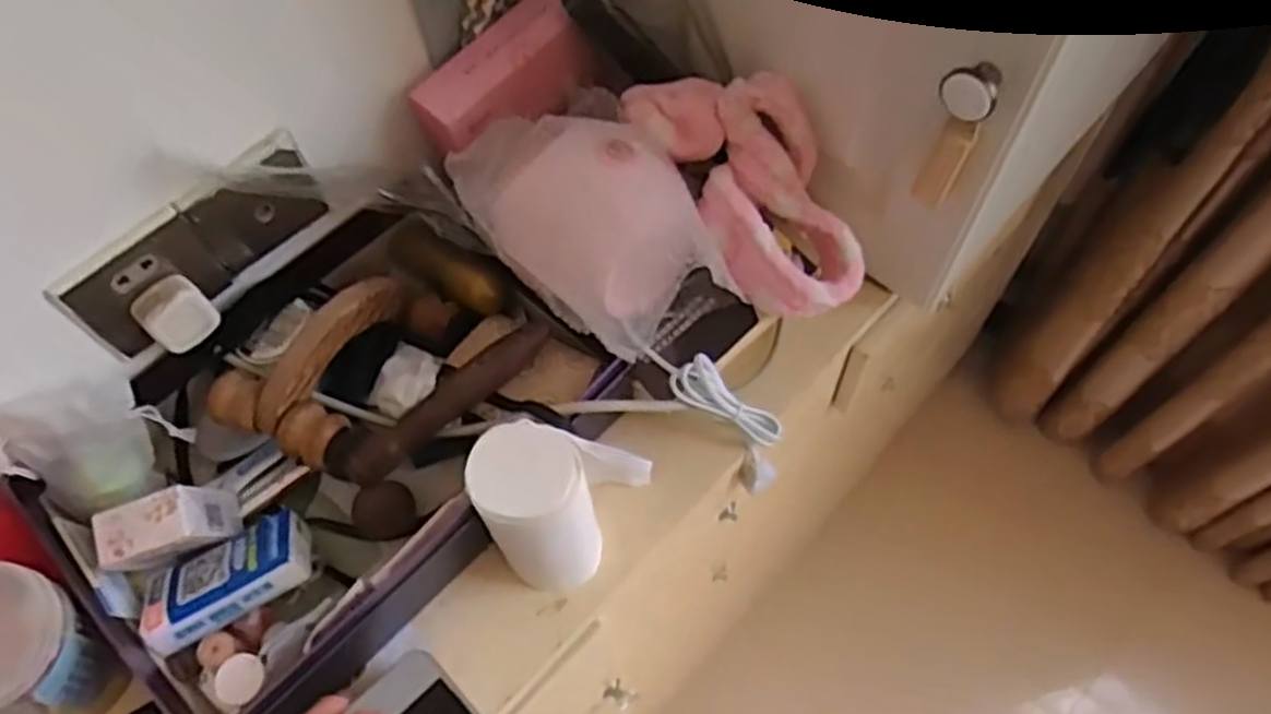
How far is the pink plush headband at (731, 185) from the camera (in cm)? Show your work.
Opposite edges: (689, 78), (840, 305)
Real span ≈ 18.9 cm
Span in pixels = √((840 − 689)² + (305 − 78)²) = 273 px
Focal length ≈ 840 px
Depth = focal length × real span ÷ span in pixels = 840 × 18.9 ÷ 273 = 58.2 cm
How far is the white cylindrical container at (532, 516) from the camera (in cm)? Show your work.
Opposite edges: (532, 422), (534, 588)
Real span ≈ 10.2 cm
Span in pixels = √((534 − 532)² + (588 − 422)²) = 166 px
Depth = focal length × real span ÷ span in pixels = 840 × 10.2 ÷ 166 = 51.6 cm
